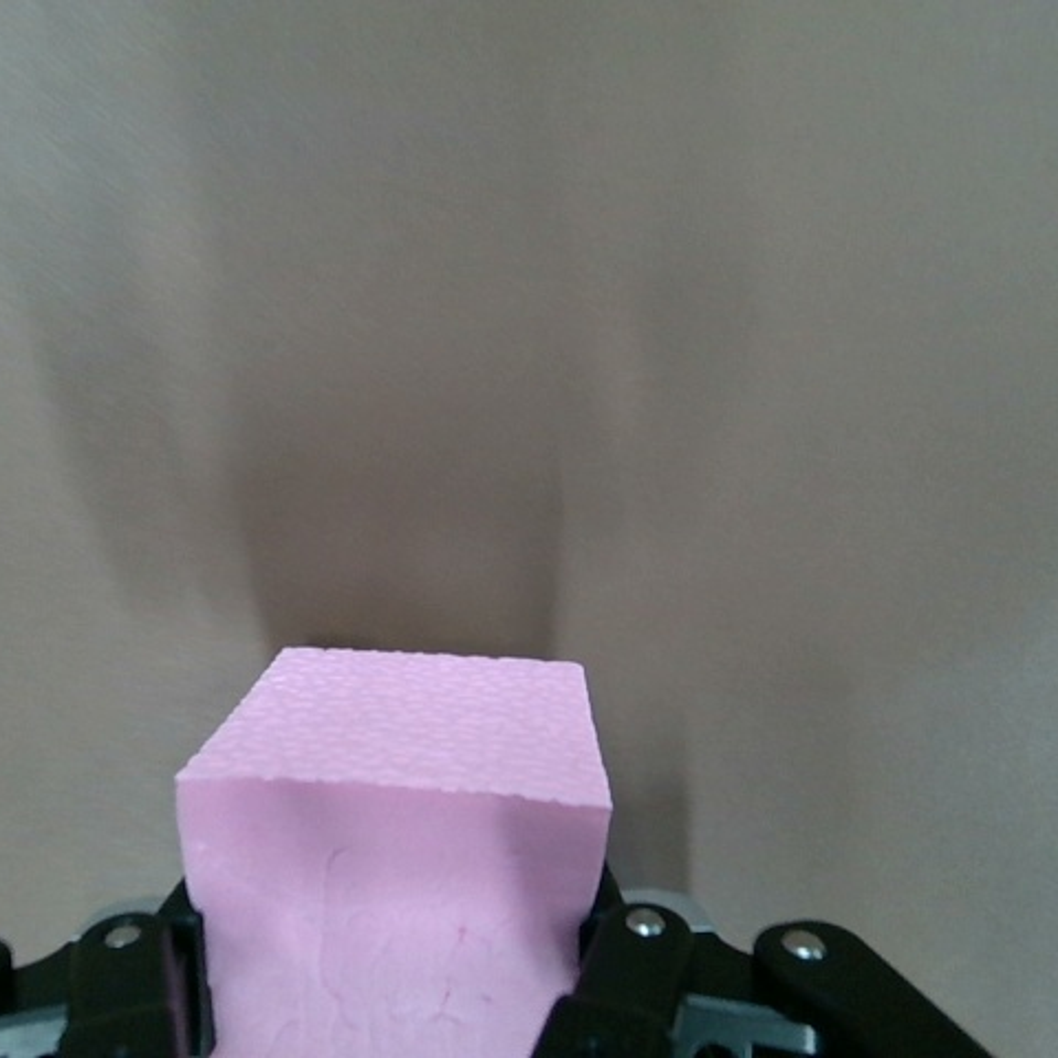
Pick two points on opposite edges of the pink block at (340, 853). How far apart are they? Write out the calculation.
True size ≈ 5.7 cm
Endpoints: (184, 853), (602, 853)
Apparent size = 602 − 184 = 418 px
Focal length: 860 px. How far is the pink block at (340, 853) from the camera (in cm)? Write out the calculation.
Distance from the camera = focal length × true size / apparent size = 860 × 5.7 / 418 = 11.7 cm
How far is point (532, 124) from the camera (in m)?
0.171
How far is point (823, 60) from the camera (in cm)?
17.7
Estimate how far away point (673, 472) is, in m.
0.193
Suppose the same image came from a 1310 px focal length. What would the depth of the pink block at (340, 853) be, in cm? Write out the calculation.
Distance from the camera = focal length × true size / apparent size = 1310 × 5.7 / 418 = 17.9 cm
